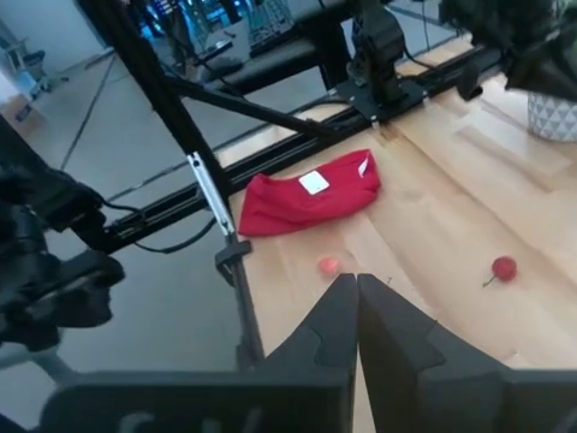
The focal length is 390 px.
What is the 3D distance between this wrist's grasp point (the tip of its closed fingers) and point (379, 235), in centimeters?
43.9

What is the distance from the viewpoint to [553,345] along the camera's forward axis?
1.126 feet

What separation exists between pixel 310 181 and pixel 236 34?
894mm

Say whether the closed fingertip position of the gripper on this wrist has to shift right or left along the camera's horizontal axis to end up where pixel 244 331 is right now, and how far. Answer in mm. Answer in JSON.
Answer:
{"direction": "left", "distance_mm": 75}

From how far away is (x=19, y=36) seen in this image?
5.491 meters

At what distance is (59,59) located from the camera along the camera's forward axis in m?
5.751

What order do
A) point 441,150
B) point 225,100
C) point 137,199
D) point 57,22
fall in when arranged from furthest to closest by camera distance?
point 57,22 → point 137,199 → point 225,100 → point 441,150

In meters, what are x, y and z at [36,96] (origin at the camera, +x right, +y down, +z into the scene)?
(-3.408, -1.630, 5.612)

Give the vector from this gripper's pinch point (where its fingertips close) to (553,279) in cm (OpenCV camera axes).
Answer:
(26.1, 4.8, 28.0)

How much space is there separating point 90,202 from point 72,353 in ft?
4.822

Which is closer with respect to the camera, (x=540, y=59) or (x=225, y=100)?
(x=540, y=59)

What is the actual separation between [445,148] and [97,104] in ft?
16.911

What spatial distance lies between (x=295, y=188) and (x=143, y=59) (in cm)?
29.5

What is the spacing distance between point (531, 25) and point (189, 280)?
176.2 cm

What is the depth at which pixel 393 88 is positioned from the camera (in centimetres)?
71.3

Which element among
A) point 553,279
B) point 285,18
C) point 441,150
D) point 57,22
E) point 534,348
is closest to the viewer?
point 534,348

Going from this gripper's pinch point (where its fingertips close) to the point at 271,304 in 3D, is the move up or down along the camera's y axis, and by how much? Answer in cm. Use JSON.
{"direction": "down", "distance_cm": 9.8}

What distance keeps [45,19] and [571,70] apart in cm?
663.3

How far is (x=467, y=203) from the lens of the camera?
1.670 ft

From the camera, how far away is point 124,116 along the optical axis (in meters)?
4.196

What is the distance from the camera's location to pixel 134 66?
586 mm

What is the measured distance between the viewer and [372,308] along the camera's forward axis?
0.272 ft

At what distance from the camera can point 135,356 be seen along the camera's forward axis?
5.555ft

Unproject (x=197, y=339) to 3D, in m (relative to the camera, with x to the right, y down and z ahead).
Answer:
(-0.363, 0.501, 1.619)

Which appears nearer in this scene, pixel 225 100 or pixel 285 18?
pixel 225 100

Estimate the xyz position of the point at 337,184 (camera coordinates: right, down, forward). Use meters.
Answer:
(0.080, -0.051, 0.629)

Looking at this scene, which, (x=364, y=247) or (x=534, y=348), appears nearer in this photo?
(x=534, y=348)
